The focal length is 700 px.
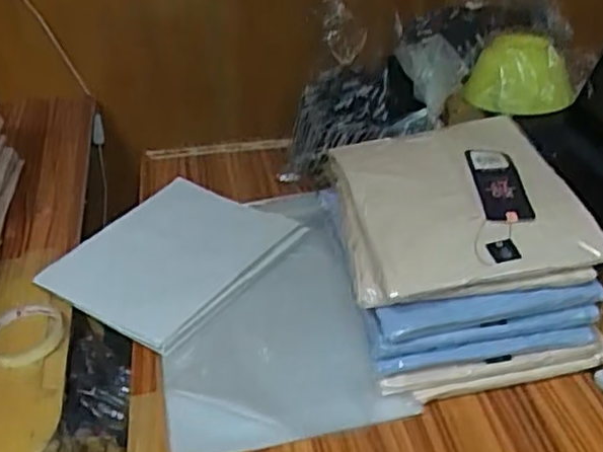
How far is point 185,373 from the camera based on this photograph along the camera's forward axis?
0.702 meters

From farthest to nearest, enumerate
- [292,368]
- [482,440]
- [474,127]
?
[474,127] → [292,368] → [482,440]

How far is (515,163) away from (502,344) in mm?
195

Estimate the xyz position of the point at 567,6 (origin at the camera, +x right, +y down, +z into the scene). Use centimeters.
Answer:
(35.9, -29.7, 95.4)

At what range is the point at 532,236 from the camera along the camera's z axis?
648 millimetres

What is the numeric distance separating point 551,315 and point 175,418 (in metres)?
0.365

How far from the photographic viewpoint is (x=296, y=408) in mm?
645

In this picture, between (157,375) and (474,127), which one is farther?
(474,127)

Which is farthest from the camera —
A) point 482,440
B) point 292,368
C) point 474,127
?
point 474,127

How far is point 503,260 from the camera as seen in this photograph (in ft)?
2.062

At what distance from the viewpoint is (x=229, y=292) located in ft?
2.593

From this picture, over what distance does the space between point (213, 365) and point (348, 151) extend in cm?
27.7

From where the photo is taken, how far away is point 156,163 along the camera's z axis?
1.123m

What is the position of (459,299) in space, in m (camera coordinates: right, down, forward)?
(0.142, 0.066, 0.632)

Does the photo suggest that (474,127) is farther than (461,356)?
Yes

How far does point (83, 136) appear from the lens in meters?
1.413

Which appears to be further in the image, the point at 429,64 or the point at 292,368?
the point at 429,64

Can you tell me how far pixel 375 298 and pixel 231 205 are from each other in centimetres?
35.6

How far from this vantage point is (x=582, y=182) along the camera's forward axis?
2.970ft

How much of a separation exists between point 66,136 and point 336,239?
84.5 centimetres

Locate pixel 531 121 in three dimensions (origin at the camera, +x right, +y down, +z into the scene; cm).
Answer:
(28.4, -12.9, 86.9)

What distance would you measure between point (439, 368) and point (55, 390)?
374 millimetres

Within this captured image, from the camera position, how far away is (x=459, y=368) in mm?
656
